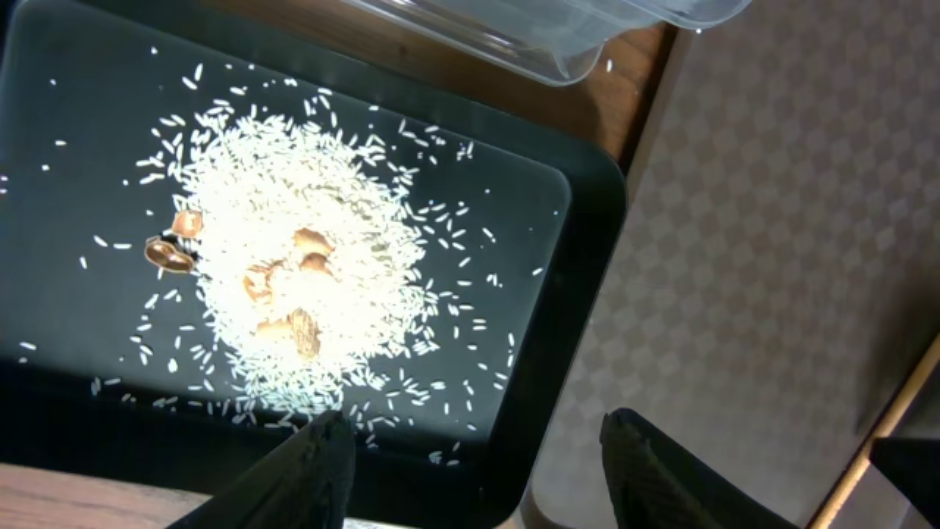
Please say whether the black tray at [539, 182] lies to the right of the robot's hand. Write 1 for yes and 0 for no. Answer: 1
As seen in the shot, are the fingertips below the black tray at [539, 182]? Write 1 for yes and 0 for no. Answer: 1.
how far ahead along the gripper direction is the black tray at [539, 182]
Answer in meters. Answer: 0.159m ahead.
